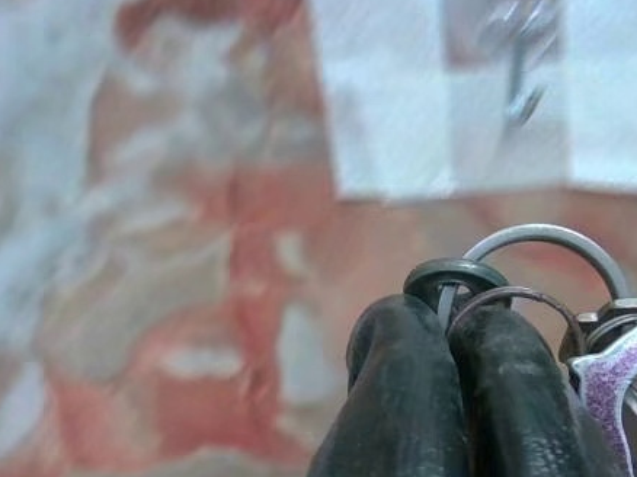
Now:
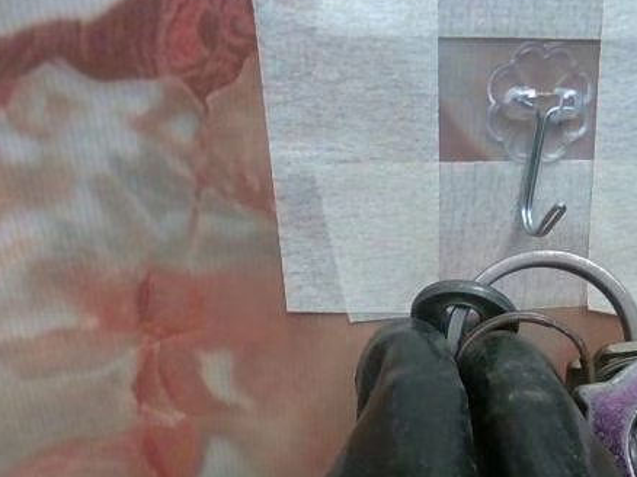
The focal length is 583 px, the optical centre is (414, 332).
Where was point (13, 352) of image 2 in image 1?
[141, 240]
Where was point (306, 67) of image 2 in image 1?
[343, 5]
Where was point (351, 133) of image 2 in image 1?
[379, 53]
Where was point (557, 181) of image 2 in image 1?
[536, 80]
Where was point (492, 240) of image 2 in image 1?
[491, 130]
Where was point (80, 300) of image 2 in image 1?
[188, 196]
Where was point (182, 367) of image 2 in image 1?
[263, 247]
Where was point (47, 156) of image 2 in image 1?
[162, 86]
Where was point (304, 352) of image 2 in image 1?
[354, 230]
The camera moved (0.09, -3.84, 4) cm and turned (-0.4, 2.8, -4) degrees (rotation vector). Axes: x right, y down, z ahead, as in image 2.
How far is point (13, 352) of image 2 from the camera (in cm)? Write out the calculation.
In image 1: (141, 240)
Lens distortion: small
Without the rotation = (141, 240) rotated by (0.4, -2.8, 4) degrees = (113, 213)
Disparity in y = 213 − 352 = -139 px
Pixels from centre = 213 − 332 = -119 px
Depth = (focal length × move down − pixels from centre × move ahead) / disparity = (583 × (-3.84) − (-119) × 4) / (-139) = (-2238.72 − (-476)) / (-139) = -1762.72 / (-139) = 12.7 cm
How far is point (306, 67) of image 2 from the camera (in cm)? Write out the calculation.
In image 1: (343, 5)
Lens distortion: small
Without the rotation = (343, 5) rotated by (0.4, -2.8, 4) degrees = (337, -8)
Disparity in y = -8 − 67 = -75 px
Pixels from centre = -8 − 332 = -340 px
Depth = (focal length × move down − pixels from centre × move ahead) / disparity = (583 × (-3.84) − (-340) × 4) / (-75) = (-2238.72 − (-1360)) / (-75) = -878.72 / (-75) = 11.7 cm
